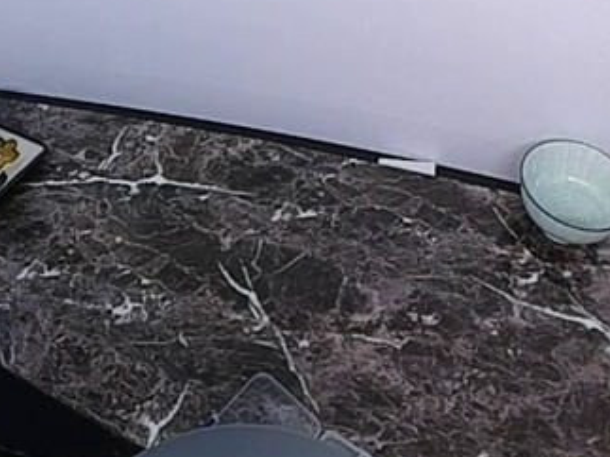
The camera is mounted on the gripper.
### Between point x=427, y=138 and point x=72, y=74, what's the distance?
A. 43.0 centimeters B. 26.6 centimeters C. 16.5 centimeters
A

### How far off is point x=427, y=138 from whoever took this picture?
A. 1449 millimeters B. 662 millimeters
B

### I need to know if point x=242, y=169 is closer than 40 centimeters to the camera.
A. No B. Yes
A

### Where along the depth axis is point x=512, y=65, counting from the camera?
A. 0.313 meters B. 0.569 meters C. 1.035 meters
B

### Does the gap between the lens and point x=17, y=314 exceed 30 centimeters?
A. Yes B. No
A

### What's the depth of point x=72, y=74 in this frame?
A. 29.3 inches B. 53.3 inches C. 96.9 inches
A

